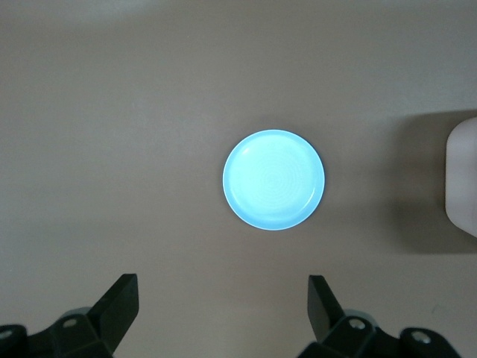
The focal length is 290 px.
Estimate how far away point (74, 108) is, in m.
0.57
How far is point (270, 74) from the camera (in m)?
0.53
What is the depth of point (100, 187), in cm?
58.7
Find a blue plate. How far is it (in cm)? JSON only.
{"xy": [273, 171], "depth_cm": 54.5}
